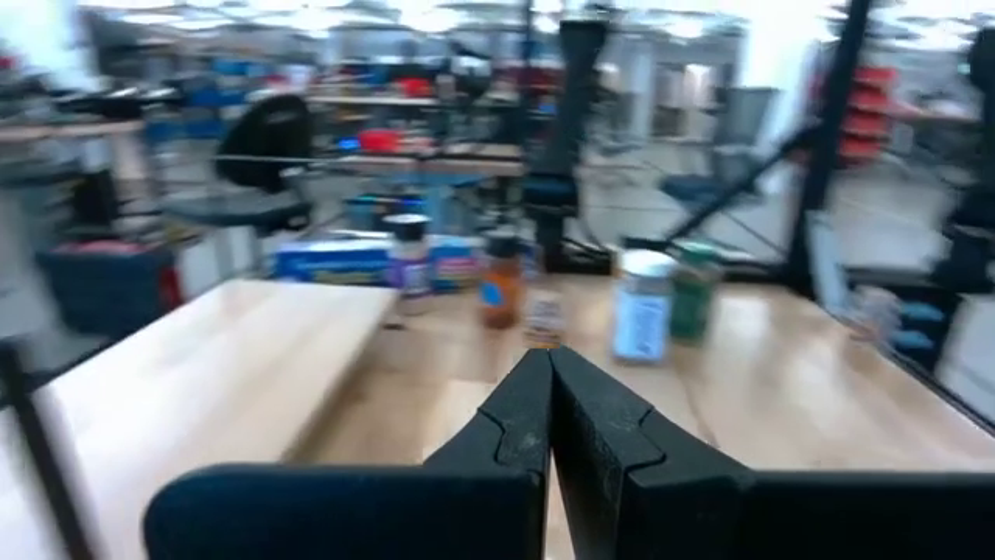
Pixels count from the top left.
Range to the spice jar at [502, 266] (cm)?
55.0 centimeters
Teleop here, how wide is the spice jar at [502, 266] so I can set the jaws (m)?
0.043 meters
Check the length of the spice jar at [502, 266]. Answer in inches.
4.3 inches
